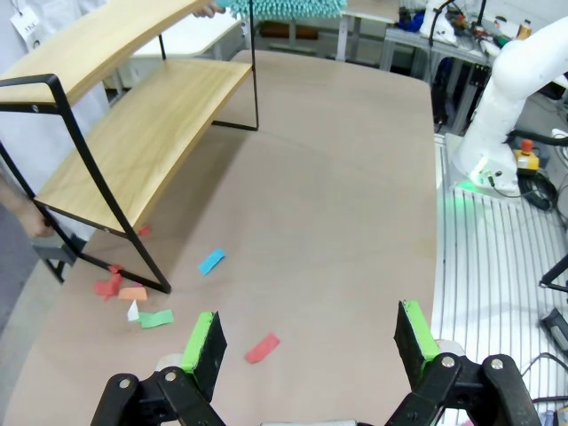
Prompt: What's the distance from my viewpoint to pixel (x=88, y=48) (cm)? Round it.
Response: 25 cm.

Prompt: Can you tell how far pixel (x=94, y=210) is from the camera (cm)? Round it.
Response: 35 cm.

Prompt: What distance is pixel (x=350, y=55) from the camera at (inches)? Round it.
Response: 115 in.

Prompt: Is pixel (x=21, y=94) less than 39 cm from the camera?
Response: Yep.

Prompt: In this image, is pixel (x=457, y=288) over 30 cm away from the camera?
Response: Yep.

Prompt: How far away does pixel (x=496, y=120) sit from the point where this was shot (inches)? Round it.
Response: 26 in.

